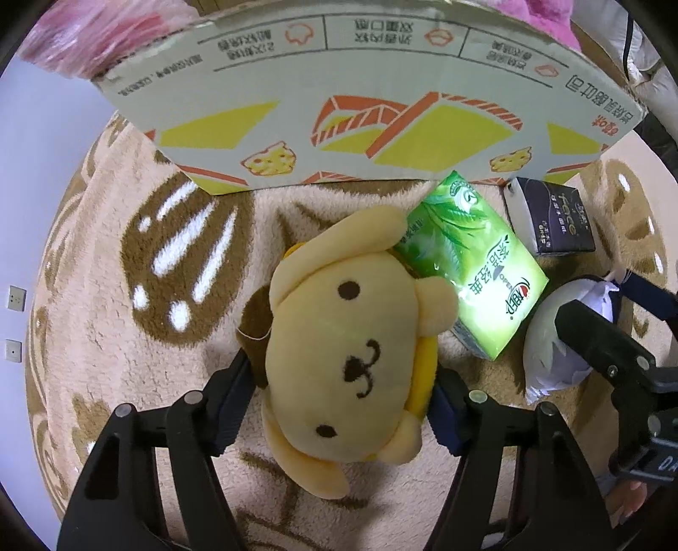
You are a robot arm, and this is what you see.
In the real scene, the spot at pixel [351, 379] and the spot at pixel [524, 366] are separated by 10.6 centimetres, point to point.
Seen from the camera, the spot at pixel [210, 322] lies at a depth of 13.5 centimetres.
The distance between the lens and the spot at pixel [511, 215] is 12.9 centimetres.
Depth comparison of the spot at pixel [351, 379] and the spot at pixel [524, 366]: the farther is the spot at pixel [524, 366].
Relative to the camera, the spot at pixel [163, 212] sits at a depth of 14.7 centimetres.
